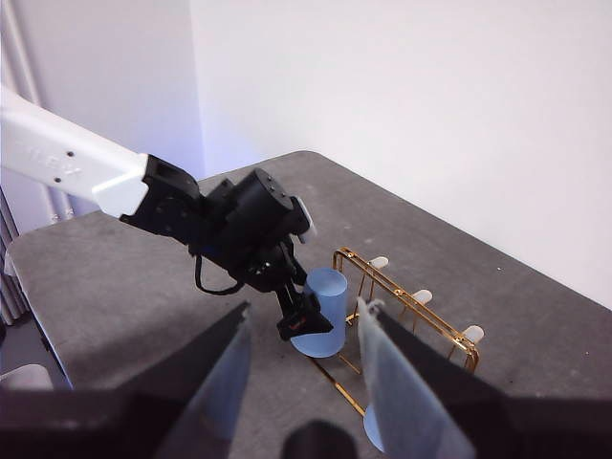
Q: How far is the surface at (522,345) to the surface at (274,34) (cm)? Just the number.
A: 93.2
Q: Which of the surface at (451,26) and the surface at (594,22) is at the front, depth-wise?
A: surface at (594,22)
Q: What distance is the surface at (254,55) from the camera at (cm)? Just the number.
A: 122.3
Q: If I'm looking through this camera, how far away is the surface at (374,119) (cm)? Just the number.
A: 100.8
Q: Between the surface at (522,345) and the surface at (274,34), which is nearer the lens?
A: surface at (522,345)
